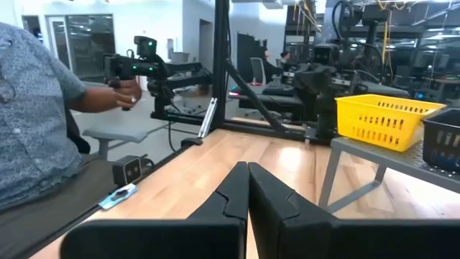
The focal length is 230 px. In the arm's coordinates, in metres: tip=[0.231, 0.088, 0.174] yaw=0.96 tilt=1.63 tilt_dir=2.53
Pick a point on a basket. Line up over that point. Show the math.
Basket: pixel (441, 139)
Going straight down, the gripper lands: below the image
Error right in the image: about 0.229 m
Error up in the image: about 0.143 m
Image right, in the arm's axes = (cos(yaw), sin(yaw)) = (cos(0.96), sin(0.96)) = (0.574, 0.819)
Image up, in the arm's axes = (-sin(yaw), cos(yaw)) = (-0.819, 0.574)
Move = error right * image right + error up * image up = 0.229 * (0.574, 0.819) + 0.143 * (-0.819, 0.574) = (0.014, 0.270) m
Goal = tip + move = (0.231, 0.088) + (0.014, 0.270) = (0.245, 0.358) m
Length of the move = sqrt(0.014^2 + 0.270^2) = 0.270 m
Lined up before moving (within 0.02 m)? 0.270 >= 0.02, so no
